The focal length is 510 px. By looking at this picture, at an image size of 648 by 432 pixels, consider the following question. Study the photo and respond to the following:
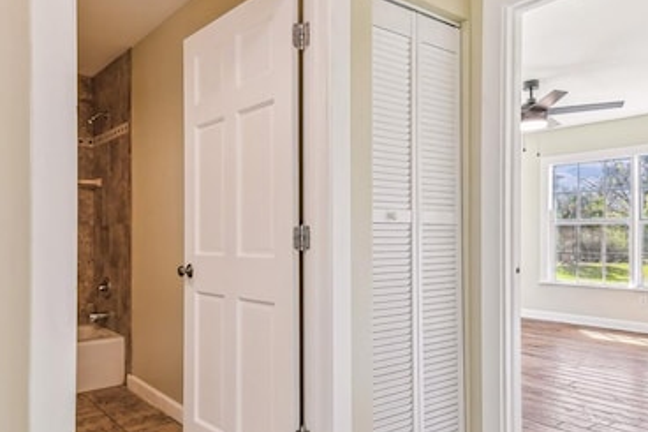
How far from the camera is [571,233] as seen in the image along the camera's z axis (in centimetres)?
693

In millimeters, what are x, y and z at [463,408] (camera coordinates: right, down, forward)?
(629, 877, 2306)

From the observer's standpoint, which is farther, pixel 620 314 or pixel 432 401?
pixel 620 314

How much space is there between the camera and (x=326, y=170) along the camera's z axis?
5.96ft

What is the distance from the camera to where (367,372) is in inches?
75.3

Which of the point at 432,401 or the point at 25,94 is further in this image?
the point at 432,401

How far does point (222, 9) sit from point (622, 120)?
5625mm

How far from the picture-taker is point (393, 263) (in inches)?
82.3

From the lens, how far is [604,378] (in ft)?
13.7

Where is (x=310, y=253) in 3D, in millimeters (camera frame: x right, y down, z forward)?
(-54, 138, 1840)

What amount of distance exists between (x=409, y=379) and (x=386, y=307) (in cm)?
33

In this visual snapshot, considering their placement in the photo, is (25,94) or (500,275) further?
(500,275)

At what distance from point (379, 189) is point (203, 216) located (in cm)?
82

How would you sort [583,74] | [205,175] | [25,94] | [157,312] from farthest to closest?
1. [583,74]
2. [157,312]
3. [205,175]
4. [25,94]

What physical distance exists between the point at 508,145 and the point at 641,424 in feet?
6.99

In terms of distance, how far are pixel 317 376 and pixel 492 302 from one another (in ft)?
2.90

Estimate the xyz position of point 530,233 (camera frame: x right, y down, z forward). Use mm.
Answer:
(2821, 261, 7177)

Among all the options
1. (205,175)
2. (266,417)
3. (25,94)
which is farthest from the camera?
(205,175)

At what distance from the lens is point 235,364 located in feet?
6.83

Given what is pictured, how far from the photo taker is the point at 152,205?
3314mm

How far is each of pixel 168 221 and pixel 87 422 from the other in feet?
4.25

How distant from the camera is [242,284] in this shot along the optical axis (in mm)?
2047

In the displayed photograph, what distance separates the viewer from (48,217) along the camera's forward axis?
121cm
